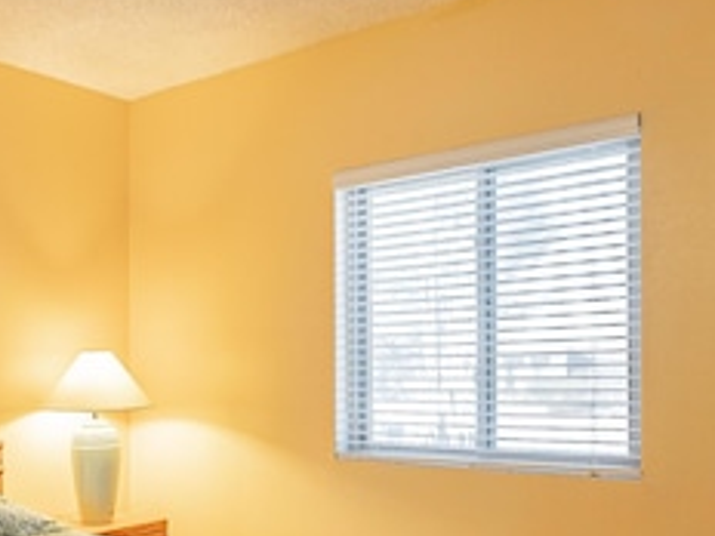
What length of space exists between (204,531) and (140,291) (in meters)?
1.26

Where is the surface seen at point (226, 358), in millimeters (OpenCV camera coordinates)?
(-630, 433, 4141)

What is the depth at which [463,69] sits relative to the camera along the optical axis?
143 inches

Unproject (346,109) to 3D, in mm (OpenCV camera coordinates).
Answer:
(-73, -655, 3911)

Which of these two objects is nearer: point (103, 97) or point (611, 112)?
point (611, 112)

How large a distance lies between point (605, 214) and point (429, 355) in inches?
33.5

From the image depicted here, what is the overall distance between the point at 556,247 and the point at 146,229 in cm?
209

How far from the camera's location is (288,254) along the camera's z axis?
4.01 m

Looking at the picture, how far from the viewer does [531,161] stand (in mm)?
3482

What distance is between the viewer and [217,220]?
13.9ft

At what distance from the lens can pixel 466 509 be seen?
3432 mm

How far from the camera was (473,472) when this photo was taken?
11.3 ft

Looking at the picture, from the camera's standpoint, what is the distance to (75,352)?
4184 mm

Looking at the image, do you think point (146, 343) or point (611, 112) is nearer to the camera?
point (611, 112)

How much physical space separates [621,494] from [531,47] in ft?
5.30

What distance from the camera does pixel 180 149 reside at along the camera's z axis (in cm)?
440

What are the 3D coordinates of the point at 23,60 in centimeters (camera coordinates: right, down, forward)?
(-152, -93, 397)

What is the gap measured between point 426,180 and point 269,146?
804mm

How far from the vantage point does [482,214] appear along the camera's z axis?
3.58 m

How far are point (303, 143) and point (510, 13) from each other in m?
1.00
